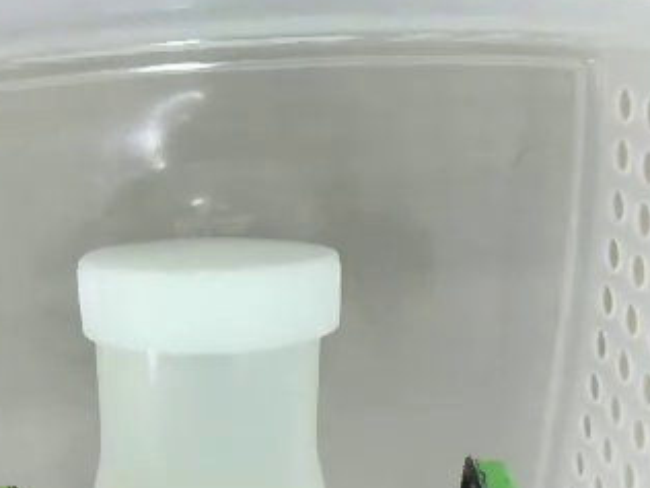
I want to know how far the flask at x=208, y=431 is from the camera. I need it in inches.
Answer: 5.0
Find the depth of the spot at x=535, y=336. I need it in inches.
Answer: 7.7
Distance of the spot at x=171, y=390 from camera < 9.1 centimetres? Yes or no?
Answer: no
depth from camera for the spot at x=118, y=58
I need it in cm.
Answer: 15.9
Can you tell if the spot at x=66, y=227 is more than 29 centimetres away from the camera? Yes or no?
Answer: no
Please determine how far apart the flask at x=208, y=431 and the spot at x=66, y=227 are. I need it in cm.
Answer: 7.0
